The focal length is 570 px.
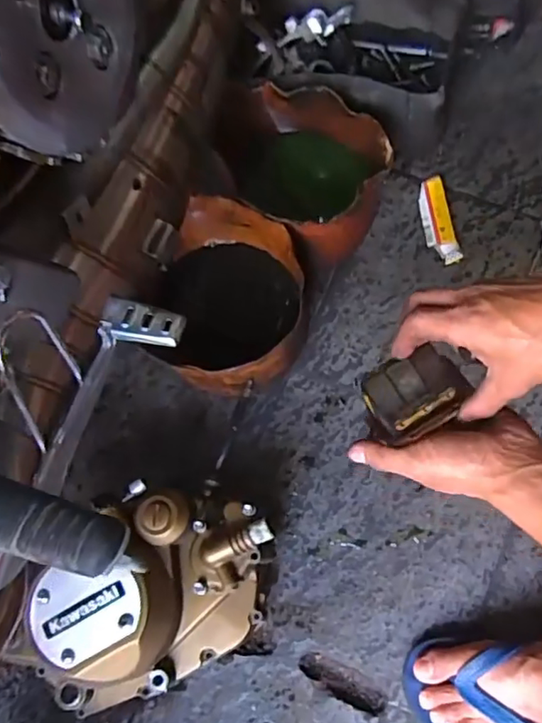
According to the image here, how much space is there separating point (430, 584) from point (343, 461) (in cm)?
16.5

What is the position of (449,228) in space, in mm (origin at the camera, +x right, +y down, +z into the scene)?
(224, -155, 688)

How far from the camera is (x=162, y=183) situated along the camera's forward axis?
497 mm

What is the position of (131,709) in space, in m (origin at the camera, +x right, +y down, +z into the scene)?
(-0.138, 0.361, 0.574)

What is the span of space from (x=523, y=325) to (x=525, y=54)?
1.911ft

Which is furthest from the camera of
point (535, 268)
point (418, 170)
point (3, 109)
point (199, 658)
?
point (418, 170)

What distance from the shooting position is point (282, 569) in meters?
0.60

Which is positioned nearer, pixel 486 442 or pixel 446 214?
pixel 486 442

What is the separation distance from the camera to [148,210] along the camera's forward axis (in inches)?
19.27

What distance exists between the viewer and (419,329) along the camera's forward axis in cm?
40.3

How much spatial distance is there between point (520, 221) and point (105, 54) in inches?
20.71

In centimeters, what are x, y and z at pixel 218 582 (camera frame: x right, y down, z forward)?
(-4.5, 21.6, 53.6)

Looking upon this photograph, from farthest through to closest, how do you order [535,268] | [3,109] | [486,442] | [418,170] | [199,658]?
[418,170]
[535,268]
[199,658]
[486,442]
[3,109]

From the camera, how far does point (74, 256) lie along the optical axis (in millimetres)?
467

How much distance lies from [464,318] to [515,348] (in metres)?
0.04

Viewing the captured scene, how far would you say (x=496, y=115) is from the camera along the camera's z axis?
74.2 cm

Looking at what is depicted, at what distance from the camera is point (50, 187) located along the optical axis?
1.296 ft

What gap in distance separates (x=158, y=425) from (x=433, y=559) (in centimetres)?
34.5

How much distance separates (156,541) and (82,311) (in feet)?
0.74

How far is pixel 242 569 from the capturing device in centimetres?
53.2

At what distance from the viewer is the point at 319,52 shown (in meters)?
0.73

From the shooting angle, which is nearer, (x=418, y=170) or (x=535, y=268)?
(x=535, y=268)

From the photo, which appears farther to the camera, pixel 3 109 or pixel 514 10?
pixel 514 10
